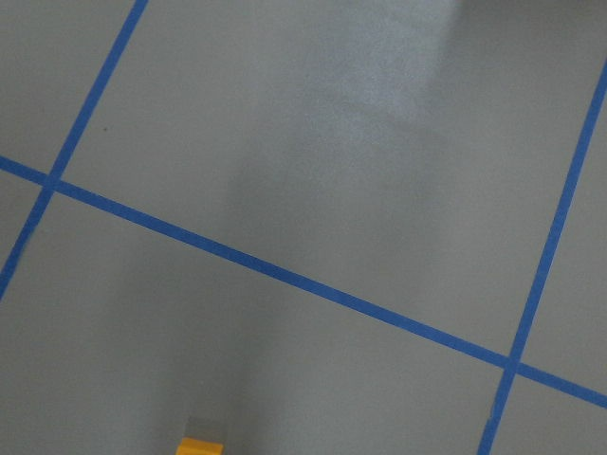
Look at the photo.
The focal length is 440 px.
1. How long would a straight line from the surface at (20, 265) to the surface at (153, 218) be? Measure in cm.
10.8 cm
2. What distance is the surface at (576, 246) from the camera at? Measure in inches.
14.6 in
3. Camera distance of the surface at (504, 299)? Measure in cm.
36.2 cm
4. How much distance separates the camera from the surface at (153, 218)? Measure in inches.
13.9 in
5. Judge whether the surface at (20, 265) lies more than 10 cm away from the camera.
Yes
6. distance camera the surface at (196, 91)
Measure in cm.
36.8 cm
